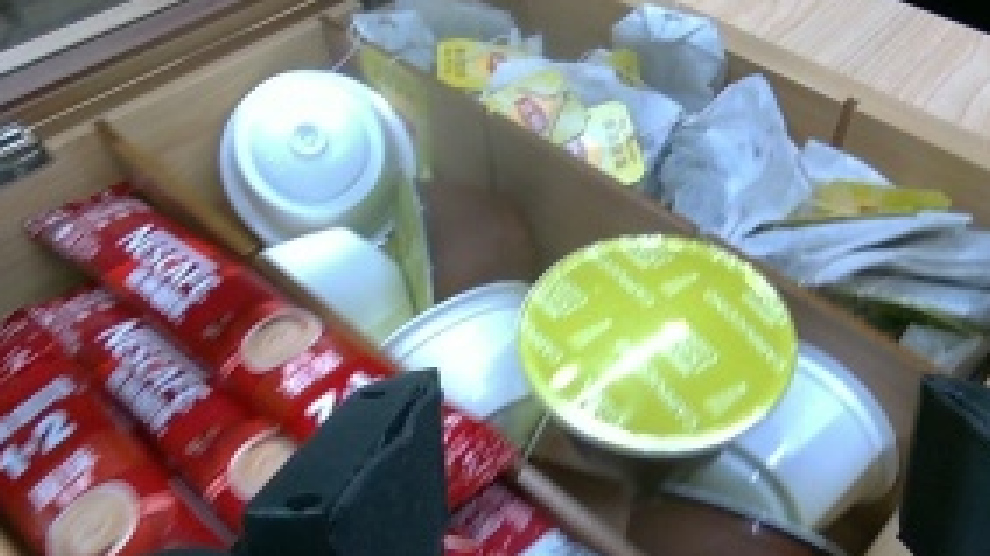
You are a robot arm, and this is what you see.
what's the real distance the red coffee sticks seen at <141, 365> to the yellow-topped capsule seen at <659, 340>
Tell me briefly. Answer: approx 10.5 centimetres
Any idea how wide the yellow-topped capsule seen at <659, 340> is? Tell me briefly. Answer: roughly 5.2 centimetres
